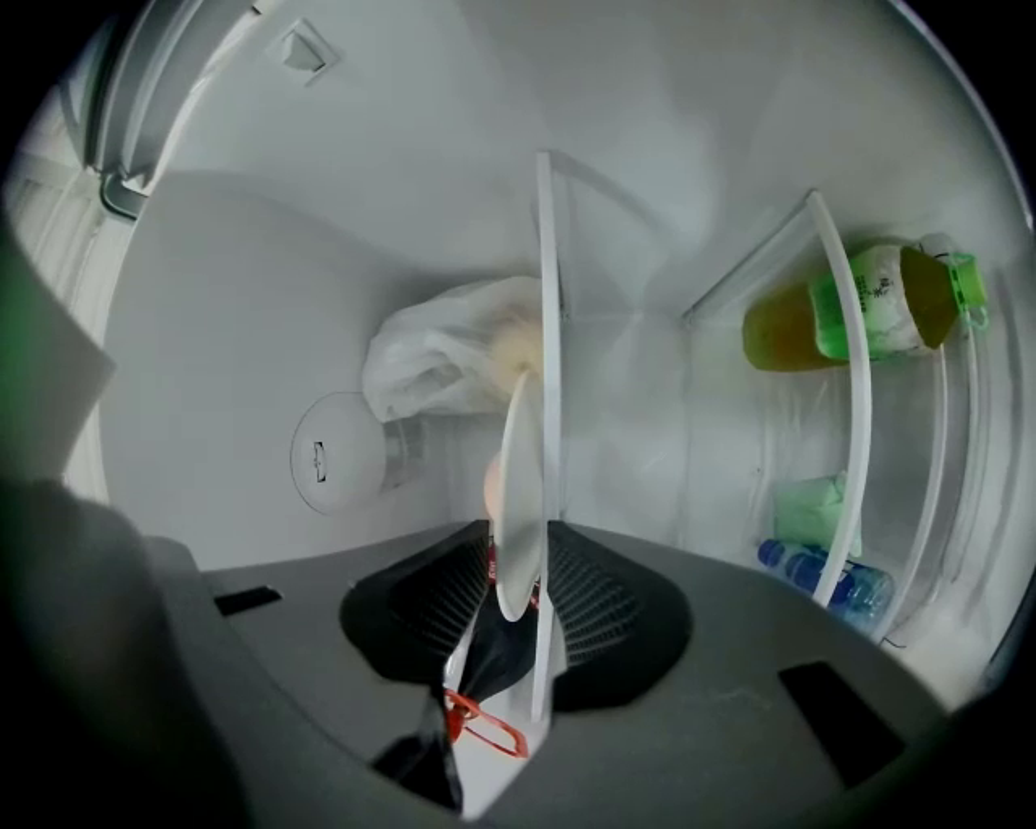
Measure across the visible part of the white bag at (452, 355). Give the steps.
Actual size ≈ 12.5 cm
Edge pixels: (447, 292), (458, 413)
Apparent size = √((458 - 447)² + (413 - 292)²) = 121 px
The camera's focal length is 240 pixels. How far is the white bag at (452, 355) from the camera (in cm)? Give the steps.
Distance from the camera = focal length · actual size / apparent size = 240 · 12.5 / 121 = 24.8 cm
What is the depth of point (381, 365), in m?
0.215
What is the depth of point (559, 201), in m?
0.146
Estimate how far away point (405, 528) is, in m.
0.303
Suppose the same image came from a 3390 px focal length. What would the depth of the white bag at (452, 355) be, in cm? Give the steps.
Distance from the camera = focal length · actual size / apparent size = 3390 · 12.5 / 121 = 350.2 cm
